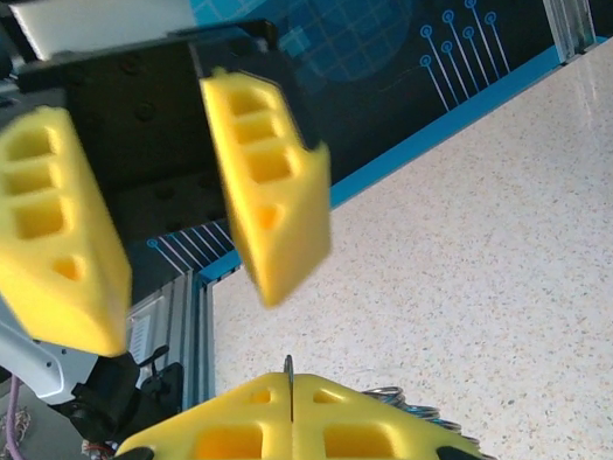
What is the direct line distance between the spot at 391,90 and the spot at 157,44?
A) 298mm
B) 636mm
B
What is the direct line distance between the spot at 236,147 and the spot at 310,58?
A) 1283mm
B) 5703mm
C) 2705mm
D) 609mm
D
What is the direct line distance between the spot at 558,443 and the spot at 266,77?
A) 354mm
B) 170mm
A
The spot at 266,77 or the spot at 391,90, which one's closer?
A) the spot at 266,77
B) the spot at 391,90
A
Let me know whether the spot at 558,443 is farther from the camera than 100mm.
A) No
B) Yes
B
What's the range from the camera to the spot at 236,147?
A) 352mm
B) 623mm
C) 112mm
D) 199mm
C
